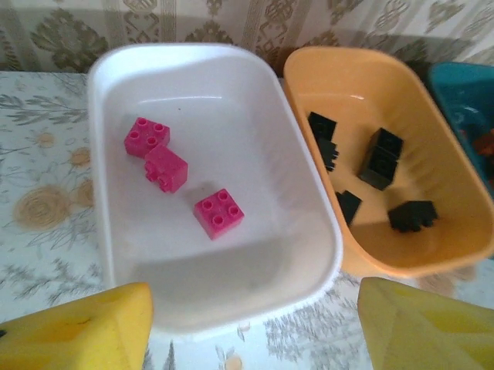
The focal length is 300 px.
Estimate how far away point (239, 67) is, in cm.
30.0
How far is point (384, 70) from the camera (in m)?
0.350
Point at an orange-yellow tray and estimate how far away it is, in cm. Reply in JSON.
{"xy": [451, 181], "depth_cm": 30.2}
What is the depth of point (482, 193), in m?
0.276
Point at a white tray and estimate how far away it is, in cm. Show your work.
Location: (99, 169)
Opposite edges: (95, 198), (318, 177)
Span in the image = √((318 - 95)² + (198 - 177)²) = 224 px
True span ≈ 16.4 cm
Depth = focal length · true span / span in the image = 300 · 16.4 / 224 = 22.0 cm
